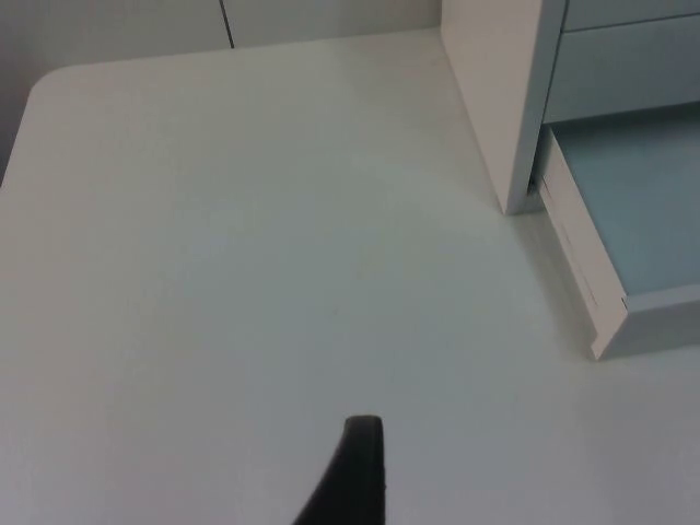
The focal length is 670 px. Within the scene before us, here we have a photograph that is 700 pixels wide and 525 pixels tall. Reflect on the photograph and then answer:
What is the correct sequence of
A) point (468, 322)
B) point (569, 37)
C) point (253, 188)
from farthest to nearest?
1. point (253, 188)
2. point (468, 322)
3. point (569, 37)

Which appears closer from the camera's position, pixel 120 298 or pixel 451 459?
pixel 451 459

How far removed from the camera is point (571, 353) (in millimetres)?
483

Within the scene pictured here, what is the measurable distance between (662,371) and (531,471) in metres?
0.12

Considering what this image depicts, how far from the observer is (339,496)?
89mm

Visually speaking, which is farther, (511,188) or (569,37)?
(511,188)

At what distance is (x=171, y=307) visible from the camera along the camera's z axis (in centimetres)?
52.7

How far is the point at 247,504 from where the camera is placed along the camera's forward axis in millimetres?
434

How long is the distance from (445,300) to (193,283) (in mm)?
202

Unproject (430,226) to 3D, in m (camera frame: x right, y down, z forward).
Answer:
(0.064, -0.040, 0.560)

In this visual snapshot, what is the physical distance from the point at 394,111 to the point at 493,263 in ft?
0.65

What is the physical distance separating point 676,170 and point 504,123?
0.497 feet

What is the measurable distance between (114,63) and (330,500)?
71.8 centimetres

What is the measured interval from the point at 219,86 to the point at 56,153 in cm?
16.9

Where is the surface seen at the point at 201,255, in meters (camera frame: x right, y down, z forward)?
(-0.126, -0.016, 0.556)

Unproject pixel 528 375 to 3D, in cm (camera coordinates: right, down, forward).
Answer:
(12.3, 7.1, 47.5)

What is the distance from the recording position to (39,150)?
25.26 inches

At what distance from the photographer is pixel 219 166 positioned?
0.62m

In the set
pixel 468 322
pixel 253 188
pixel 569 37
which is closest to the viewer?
pixel 569 37

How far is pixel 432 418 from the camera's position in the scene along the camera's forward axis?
0.46 meters

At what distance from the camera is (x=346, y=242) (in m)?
0.56

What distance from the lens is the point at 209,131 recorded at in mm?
643
